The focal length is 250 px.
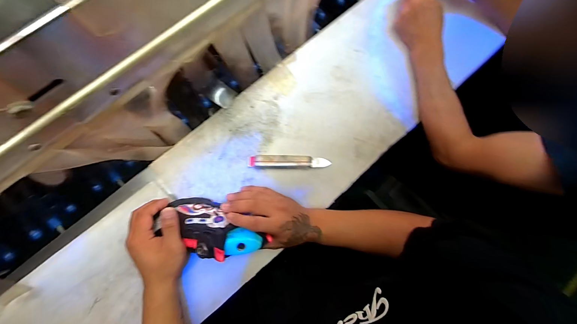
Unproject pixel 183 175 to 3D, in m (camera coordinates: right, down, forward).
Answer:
(-0.206, 0.027, 0.492)

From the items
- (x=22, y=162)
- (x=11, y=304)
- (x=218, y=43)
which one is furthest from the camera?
(x=11, y=304)

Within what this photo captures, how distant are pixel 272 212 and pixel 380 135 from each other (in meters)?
0.297

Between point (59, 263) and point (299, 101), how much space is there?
546 millimetres

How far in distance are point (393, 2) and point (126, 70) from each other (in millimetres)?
569

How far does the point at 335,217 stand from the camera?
1.576ft

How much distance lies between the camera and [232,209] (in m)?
0.413

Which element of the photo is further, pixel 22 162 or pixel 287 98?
pixel 287 98

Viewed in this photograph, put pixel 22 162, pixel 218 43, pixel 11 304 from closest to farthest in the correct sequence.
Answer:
1. pixel 22 162
2. pixel 218 43
3. pixel 11 304

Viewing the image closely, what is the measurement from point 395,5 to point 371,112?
24.6cm

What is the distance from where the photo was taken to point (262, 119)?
524mm

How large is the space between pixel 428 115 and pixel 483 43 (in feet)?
0.824

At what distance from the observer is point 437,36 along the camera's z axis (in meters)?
0.515

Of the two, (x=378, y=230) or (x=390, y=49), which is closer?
(x=378, y=230)

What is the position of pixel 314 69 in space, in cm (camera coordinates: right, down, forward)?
(5.7, -20.3, 54.9)

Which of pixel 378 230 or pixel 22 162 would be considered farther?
pixel 378 230

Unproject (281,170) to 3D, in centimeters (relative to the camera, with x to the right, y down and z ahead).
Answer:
(-1.5, 1.7, 51.8)

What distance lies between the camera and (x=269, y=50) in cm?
47.6

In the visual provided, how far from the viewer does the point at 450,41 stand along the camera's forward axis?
662 millimetres

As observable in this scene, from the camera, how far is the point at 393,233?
437 mm

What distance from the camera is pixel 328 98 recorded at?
1.811ft

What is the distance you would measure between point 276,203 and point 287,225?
0.135 ft

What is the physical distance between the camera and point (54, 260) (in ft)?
1.484
